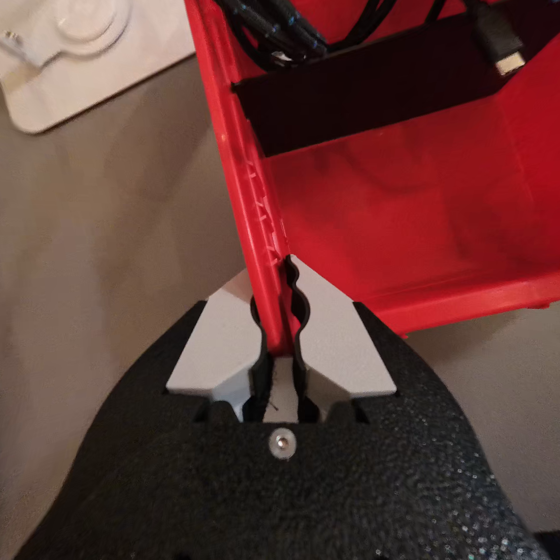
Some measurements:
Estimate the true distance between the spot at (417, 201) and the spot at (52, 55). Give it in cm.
37

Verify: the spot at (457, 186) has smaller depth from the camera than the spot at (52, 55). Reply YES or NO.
YES

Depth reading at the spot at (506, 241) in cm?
18

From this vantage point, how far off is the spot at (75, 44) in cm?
22

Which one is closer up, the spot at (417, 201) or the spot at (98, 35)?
spot at (417, 201)

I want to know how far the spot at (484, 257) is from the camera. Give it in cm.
18

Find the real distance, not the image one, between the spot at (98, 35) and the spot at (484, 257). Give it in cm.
39

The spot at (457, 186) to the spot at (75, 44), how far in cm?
37

